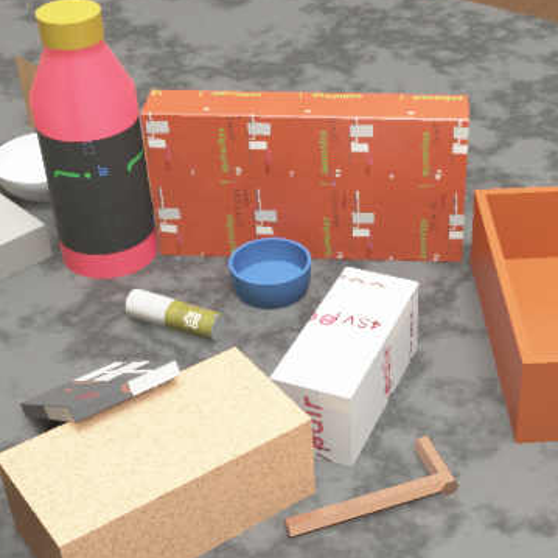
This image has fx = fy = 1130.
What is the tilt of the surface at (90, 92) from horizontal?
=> 65°
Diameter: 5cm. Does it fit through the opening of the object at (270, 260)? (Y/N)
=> N
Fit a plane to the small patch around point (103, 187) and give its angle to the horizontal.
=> 90°
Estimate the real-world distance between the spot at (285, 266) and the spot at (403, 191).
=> 7cm
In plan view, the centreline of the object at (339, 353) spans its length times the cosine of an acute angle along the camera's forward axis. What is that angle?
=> 27°
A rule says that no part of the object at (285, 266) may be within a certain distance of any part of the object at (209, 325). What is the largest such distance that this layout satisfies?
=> 2cm
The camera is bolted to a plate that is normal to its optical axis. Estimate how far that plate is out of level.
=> 54°
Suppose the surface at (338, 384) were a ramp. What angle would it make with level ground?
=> 2°
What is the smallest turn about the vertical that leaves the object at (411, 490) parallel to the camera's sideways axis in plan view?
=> 18°
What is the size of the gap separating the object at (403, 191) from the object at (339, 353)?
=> 6cm
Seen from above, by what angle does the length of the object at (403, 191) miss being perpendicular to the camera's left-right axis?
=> 81°
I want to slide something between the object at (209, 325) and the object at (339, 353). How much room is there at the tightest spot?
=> 6cm
